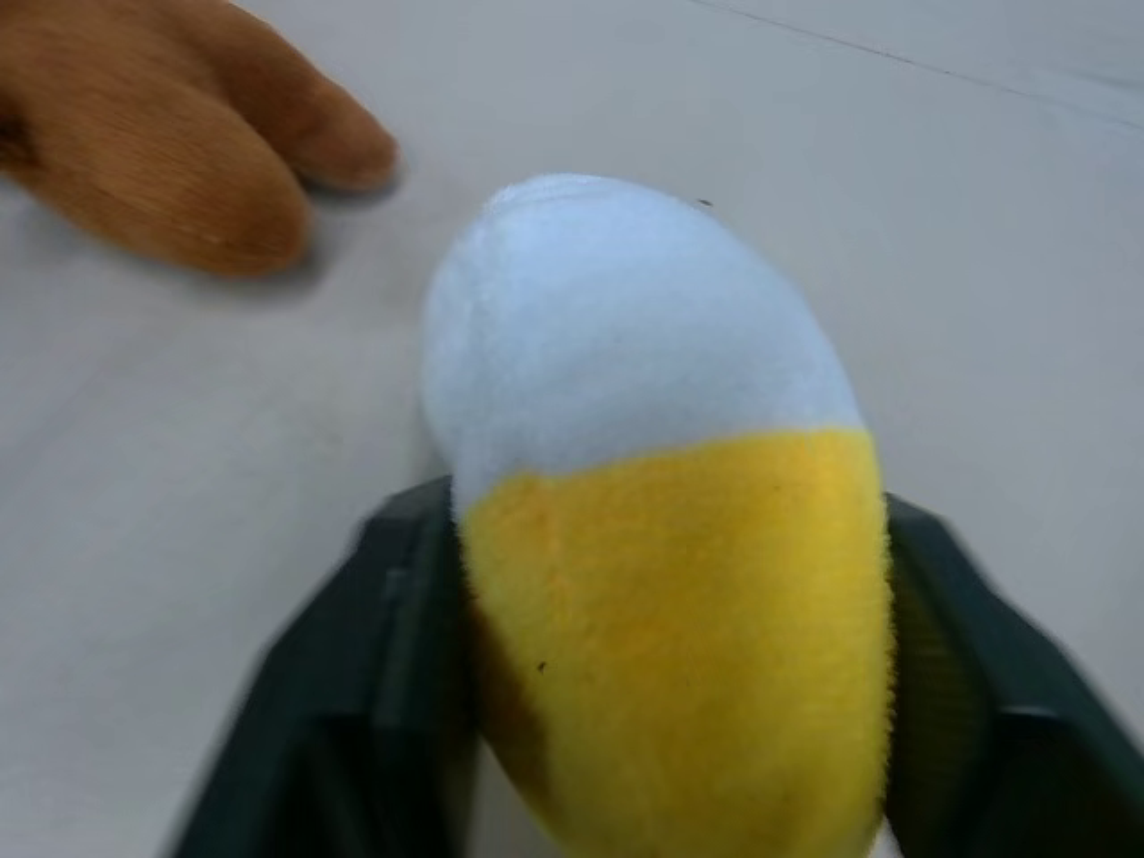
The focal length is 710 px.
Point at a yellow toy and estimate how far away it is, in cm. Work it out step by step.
Position in the image: (646, 419)
Edge pixels: (465, 559), (877, 486)
Size in the image = √((877 − 465)² + (559 − 486)²) = 418 px
Physical size ≈ 4.3 cm
Depth = focal length × physical size ÷ size in the image = 710 × 4.3 ÷ 418 = 7.3 cm
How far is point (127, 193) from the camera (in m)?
0.123
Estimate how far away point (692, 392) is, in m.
0.071
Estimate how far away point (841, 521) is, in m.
0.069
